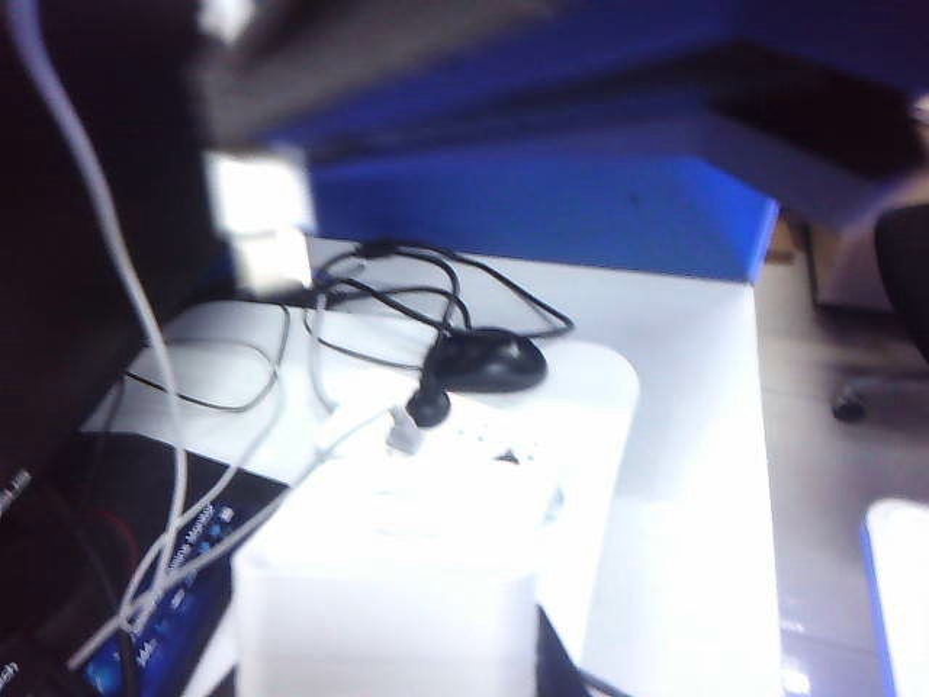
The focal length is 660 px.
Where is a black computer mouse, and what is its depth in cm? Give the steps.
Position in the image: (488, 359)
Edges: (426, 360), (545, 360)
Size in the image = 545 − 426 = 119 px
Real size ≈ 10.4 cm
Distance = focal length × real size ÷ size in the image = 660 × 10.4 ÷ 119 = 57.7 cm
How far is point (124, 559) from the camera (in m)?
0.464
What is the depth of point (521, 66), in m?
0.064
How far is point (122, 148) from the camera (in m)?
0.392
